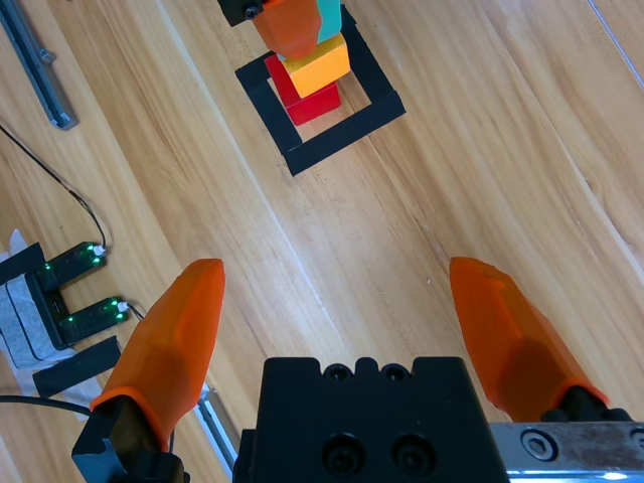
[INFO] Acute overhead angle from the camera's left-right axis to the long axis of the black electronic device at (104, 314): 24 degrees
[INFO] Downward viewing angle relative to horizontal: 82 degrees
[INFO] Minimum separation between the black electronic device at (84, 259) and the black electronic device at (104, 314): 1.0 in
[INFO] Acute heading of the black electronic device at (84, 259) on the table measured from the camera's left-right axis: 26 degrees
